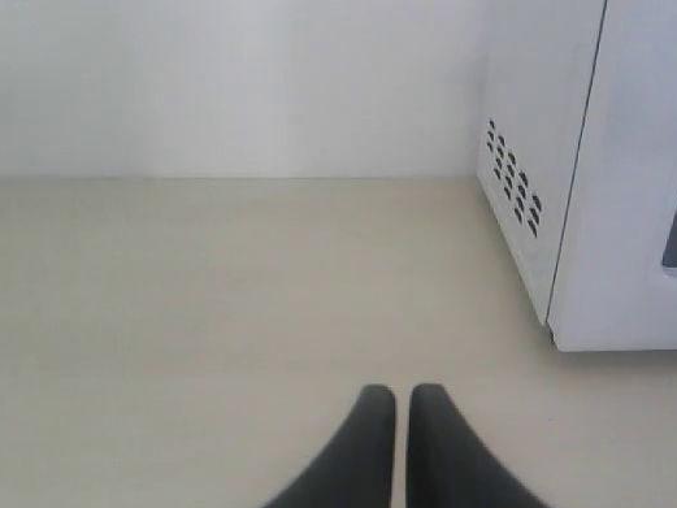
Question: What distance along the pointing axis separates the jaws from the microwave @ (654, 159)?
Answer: around 224 millimetres

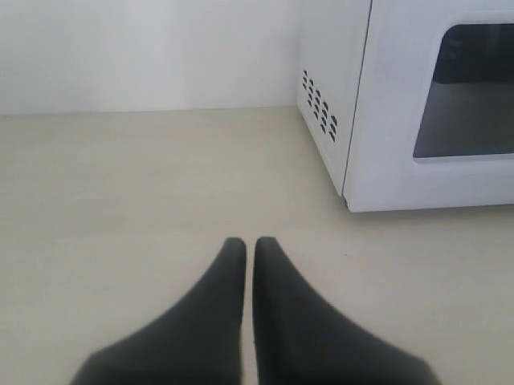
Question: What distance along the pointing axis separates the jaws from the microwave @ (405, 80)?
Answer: around 222 millimetres

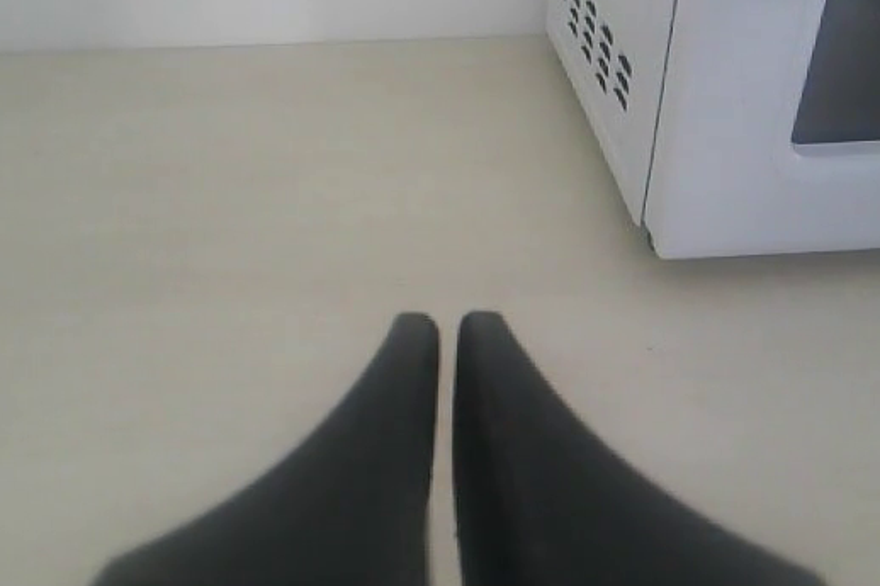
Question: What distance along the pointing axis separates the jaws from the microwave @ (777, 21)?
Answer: around 226 millimetres

